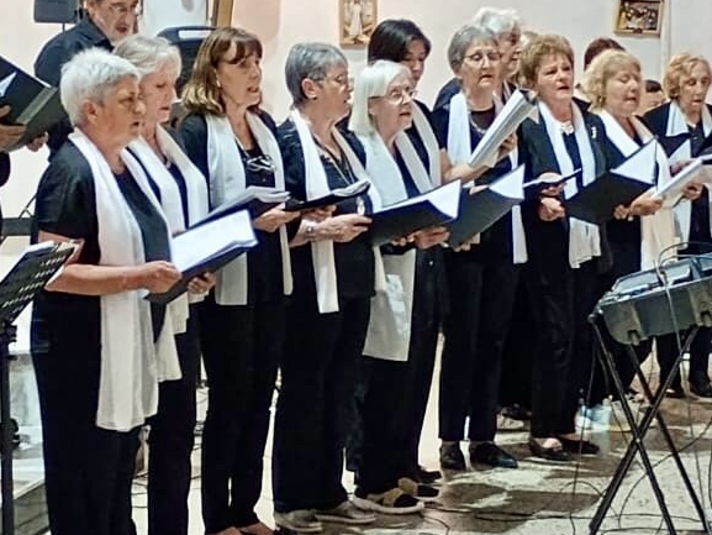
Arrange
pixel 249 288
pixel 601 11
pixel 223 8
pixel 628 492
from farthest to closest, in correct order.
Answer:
1. pixel 601 11
2. pixel 223 8
3. pixel 628 492
4. pixel 249 288

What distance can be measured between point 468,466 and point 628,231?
121 centimetres

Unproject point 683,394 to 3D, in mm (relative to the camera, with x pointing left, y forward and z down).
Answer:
(-1451, 7727, 564)

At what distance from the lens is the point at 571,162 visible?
642 centimetres

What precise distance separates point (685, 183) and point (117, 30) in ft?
7.04

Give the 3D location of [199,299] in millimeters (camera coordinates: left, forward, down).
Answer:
(424, 4700, 87)

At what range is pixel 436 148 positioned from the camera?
229 inches

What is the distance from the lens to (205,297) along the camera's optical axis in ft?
15.9

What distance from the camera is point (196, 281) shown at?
4.43 metres

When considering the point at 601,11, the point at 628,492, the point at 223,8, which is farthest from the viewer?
the point at 601,11

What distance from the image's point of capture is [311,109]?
5.26 metres

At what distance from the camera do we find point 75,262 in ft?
13.7

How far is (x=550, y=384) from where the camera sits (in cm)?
646

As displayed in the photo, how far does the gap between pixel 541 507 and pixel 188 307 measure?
1.70 m

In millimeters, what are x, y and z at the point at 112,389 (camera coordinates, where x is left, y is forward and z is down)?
(582, 4160, 292)

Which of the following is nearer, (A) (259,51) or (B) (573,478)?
(A) (259,51)

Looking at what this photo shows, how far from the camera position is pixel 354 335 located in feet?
17.4

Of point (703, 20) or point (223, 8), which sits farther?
point (703, 20)

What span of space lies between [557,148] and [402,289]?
1.21m

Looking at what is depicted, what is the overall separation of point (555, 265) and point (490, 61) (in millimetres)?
797

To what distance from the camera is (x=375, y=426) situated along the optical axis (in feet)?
18.4

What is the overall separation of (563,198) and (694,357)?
5.59 feet

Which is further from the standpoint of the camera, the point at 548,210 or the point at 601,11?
the point at 601,11
